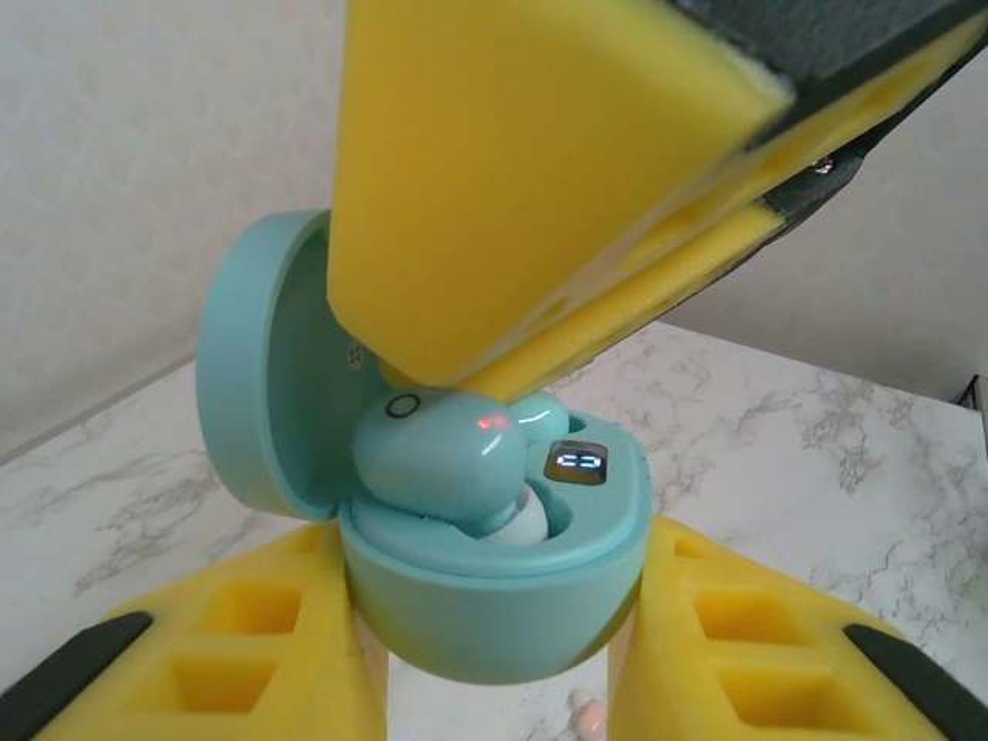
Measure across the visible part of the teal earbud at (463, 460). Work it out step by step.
Physical size: about 2.1 cm
Endpoints: (353, 453), (524, 464)
Apparent size = sqrt((524 - 353)^2 + (464 - 453)^2) = 171 px
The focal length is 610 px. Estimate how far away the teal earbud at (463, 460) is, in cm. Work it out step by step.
Depth = focal length * physical size / apparent size = 610 * 2.1 / 171 = 7.5 cm
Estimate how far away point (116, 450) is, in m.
0.515
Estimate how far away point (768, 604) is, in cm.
7.1
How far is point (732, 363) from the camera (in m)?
0.639
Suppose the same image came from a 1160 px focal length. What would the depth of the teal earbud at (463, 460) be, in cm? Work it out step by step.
Depth = focal length * physical size / apparent size = 1160 * 2.1 / 171 = 14.2 cm
